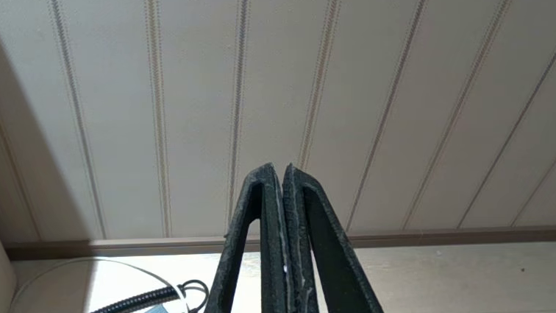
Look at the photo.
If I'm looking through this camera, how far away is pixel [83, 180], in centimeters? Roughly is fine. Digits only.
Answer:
60
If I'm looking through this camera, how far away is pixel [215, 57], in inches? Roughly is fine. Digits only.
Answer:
20
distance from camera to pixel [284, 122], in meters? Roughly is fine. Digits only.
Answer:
0.57
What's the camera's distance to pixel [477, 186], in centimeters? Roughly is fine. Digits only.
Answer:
67
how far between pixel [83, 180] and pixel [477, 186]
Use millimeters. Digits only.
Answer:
532
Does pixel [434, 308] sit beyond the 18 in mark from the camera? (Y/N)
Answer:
Y
